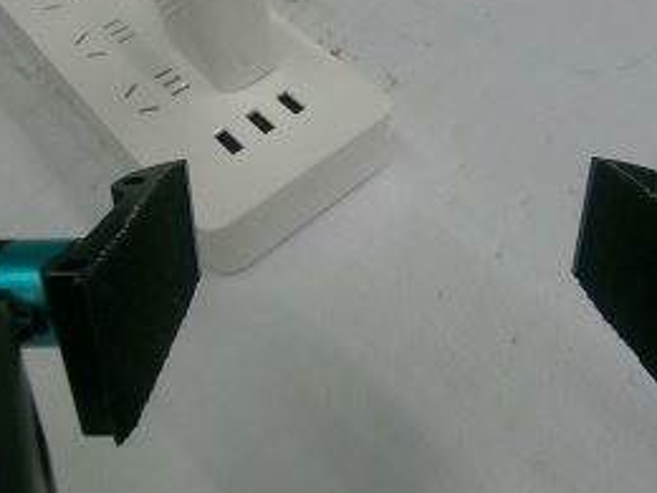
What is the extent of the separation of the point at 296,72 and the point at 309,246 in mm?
68

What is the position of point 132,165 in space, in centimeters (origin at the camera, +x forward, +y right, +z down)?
(20.2, -7.1, -3.0)

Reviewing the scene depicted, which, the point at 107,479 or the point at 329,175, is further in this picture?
the point at 329,175

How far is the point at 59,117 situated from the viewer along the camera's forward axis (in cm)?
24.4

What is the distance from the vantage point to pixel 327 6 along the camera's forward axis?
0.912ft

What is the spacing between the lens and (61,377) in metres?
0.18

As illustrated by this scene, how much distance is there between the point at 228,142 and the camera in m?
0.19

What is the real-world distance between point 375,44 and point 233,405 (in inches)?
7.03

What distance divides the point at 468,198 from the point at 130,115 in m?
0.13

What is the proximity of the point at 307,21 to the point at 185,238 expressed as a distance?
0.640 feet

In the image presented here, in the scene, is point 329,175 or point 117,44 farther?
point 117,44

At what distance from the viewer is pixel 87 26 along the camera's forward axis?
0.23 m

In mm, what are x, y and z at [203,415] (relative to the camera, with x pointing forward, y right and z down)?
(175, -39, 53)

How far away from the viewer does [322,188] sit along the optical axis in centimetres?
19.9

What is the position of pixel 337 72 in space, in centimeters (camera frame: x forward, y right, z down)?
(21.0, 0.4, -6.7)

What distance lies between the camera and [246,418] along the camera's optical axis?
17.4 cm

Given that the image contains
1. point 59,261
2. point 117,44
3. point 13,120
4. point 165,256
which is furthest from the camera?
point 13,120

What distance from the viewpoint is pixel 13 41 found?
27.3cm

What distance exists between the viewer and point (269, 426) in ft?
0.56

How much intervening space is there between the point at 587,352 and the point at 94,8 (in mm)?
240

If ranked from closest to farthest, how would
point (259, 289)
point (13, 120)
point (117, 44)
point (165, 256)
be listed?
1. point (165, 256)
2. point (259, 289)
3. point (117, 44)
4. point (13, 120)

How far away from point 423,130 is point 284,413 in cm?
12.9

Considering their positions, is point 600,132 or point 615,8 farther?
point 615,8
